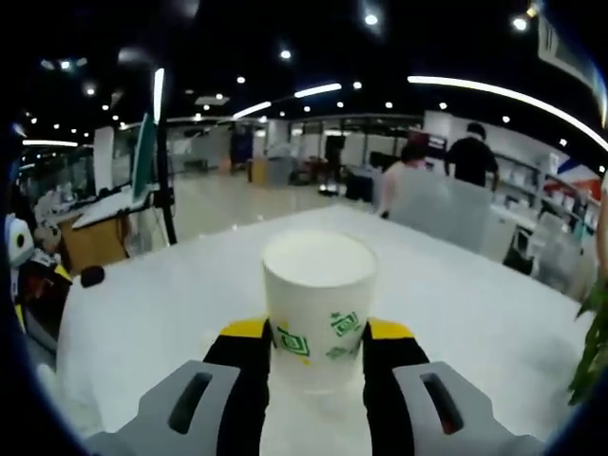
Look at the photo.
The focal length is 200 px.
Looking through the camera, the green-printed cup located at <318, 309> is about 72 mm away.
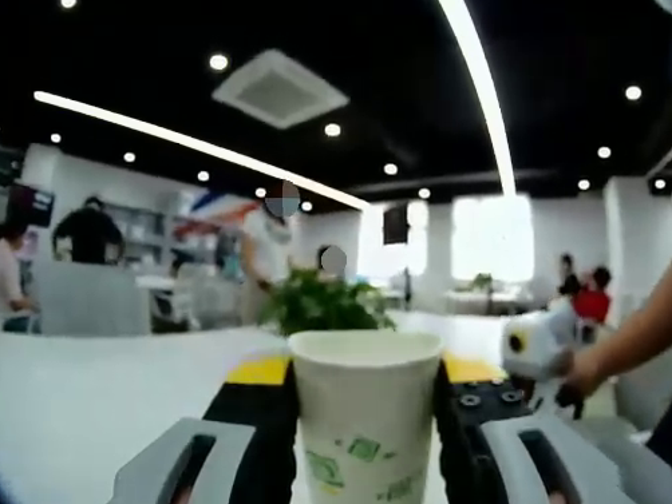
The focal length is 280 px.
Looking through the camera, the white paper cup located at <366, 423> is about 88 mm away.
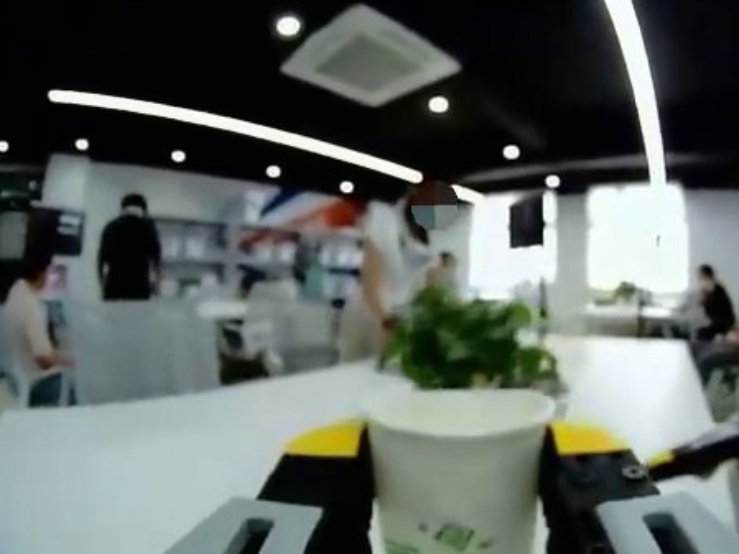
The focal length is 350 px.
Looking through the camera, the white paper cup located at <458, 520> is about 83 mm away.
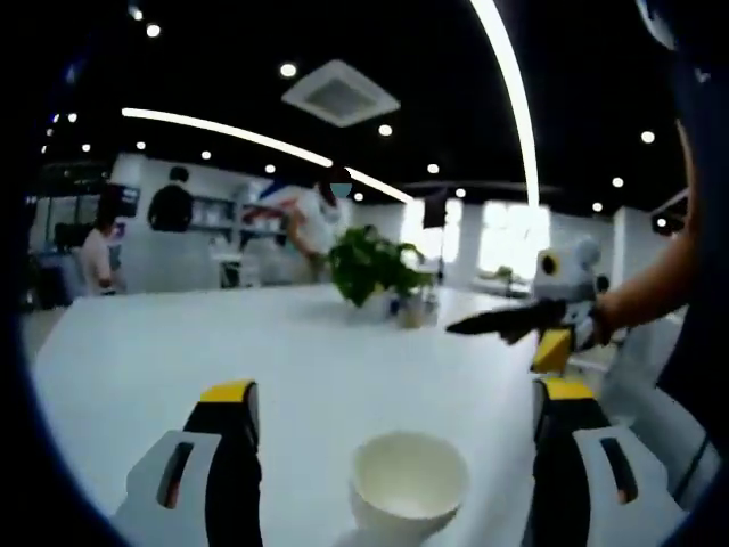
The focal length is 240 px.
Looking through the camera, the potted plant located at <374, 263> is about 732 mm away.
